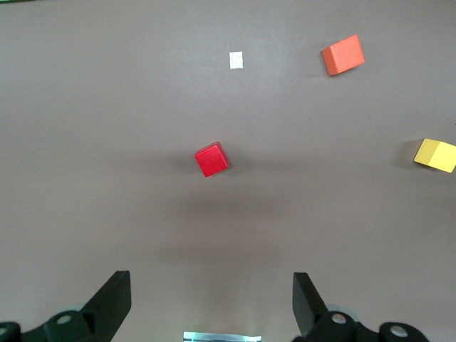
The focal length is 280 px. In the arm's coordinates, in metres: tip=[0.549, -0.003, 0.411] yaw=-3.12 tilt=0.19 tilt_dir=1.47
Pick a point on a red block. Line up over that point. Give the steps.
Red block: at (211, 158)
Where the gripper would land: (229, 147)
Offset right in the image ≈ -0.033 m
Offset up in the image ≈ -0.011 m
Image right, in the arm's axes = (cos(yaw), sin(yaw)) = (cos(-3.12), sin(-3.12)) = (-1.000, -0.022)
Image up, in the arm's axes = (-sin(yaw), cos(yaw)) = (0.022, -1.000)
Move = offset right · image right + offset up · image up = -0.033 · (-1.000, -0.022) + (-0.011) · (0.022, -1.000) = (0.033, 0.012) m
Target = tip + move = (0.549, -0.003) + (0.033, 0.012) = (0.582, 0.009) m
Distance to move = √(0.033² + 0.012²) = 0.035 m
Lined up before moving (within 0.02 m)? 0.035 ≥ 0.02, so no
